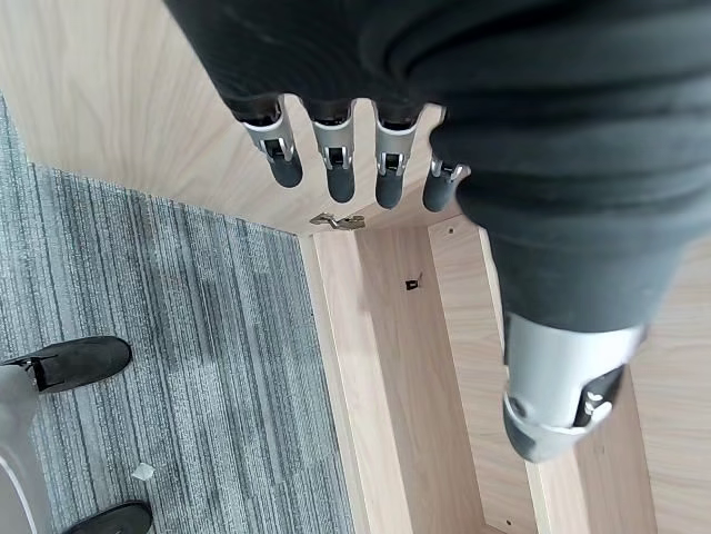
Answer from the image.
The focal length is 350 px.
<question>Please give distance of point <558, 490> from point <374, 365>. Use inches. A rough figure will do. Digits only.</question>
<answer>15</answer>
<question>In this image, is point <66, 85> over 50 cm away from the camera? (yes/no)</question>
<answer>No</answer>
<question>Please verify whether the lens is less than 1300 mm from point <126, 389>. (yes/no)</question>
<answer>Yes</answer>
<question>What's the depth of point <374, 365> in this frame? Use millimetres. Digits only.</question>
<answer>702</answer>
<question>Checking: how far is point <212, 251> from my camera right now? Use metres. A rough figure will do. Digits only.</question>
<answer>0.61</answer>
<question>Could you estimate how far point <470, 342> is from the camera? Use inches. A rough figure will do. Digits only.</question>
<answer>31</answer>
